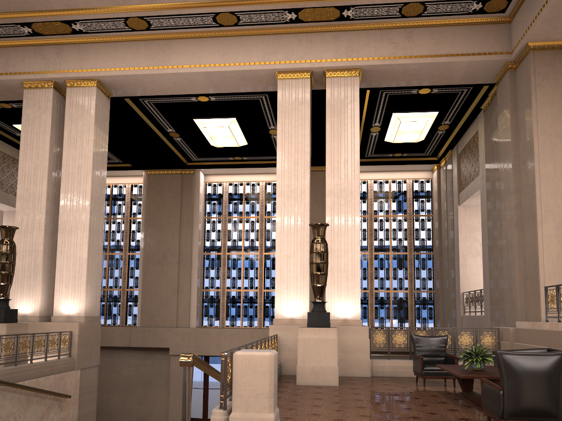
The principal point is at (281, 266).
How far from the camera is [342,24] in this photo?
10.1 m

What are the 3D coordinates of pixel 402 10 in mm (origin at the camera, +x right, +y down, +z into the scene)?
(2421, -5089, 9628)

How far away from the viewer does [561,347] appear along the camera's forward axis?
7.37 m

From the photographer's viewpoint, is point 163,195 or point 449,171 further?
point 163,195

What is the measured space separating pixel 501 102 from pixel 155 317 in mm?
12488

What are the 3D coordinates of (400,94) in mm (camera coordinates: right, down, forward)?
(2890, -4149, 11653)

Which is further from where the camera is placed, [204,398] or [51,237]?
[204,398]

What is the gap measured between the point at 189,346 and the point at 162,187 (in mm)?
5780

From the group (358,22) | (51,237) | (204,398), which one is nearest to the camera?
(358,22)

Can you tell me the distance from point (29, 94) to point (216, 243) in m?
8.14

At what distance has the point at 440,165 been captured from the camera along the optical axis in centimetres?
1636

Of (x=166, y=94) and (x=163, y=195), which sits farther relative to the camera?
(x=163, y=195)

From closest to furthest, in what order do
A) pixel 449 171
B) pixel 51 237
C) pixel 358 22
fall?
pixel 358 22, pixel 51 237, pixel 449 171

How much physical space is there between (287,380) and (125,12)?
26.2 ft

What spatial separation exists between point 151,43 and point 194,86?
1.25 meters

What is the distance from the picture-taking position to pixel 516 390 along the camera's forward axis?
4.62m

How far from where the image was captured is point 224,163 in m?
17.0

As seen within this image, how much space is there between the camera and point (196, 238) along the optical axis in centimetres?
1720

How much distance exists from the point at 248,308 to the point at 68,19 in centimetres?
1039

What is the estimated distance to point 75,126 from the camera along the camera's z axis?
10721 millimetres

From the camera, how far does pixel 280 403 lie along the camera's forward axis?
6352 mm

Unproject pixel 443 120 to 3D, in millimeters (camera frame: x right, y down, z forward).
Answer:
(4435, -3971, 13222)

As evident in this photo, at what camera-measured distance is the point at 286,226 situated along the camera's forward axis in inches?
394
